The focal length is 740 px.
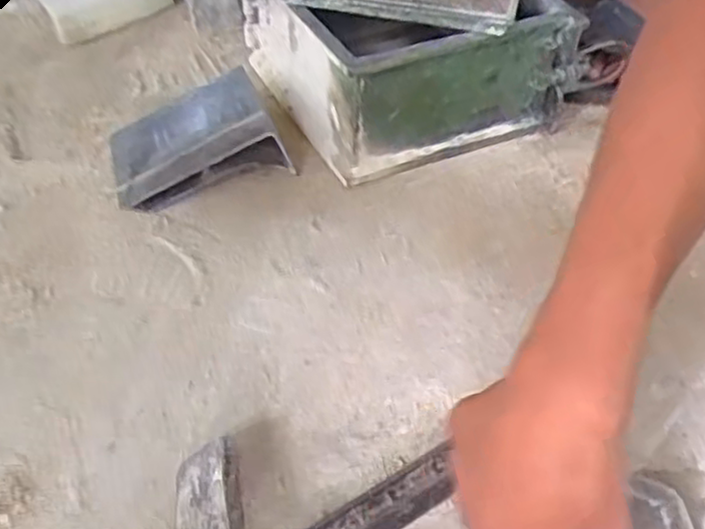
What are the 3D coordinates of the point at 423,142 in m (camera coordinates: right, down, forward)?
(0.062, -0.108, 0.653)

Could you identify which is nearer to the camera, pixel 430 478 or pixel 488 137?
pixel 430 478

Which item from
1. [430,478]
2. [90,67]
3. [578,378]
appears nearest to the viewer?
[578,378]

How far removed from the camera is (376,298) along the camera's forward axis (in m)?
0.565

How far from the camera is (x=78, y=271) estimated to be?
1.949 feet

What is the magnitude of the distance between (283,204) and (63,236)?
0.607 feet

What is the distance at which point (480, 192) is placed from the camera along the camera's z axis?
2.104 ft

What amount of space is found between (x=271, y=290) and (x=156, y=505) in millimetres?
178

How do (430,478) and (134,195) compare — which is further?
(134,195)

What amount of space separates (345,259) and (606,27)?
422 millimetres

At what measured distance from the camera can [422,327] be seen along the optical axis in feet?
1.778

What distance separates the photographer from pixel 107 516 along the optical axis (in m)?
0.471

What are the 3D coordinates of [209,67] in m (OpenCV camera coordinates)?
(-0.147, -0.203, 0.761)

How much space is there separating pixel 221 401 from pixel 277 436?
0.161ft

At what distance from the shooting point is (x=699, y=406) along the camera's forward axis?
0.514 metres

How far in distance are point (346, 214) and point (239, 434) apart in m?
0.205

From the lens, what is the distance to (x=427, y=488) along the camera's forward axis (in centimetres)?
45.2

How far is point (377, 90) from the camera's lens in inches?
23.28

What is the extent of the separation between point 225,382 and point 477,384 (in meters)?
0.178

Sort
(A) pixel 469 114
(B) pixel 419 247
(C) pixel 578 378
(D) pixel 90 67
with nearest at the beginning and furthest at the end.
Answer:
1. (C) pixel 578 378
2. (B) pixel 419 247
3. (A) pixel 469 114
4. (D) pixel 90 67

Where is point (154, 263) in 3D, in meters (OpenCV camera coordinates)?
(-0.158, 0.000, 0.591)

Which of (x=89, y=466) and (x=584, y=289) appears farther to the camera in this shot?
(x=89, y=466)

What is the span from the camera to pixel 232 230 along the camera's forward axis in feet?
2.000
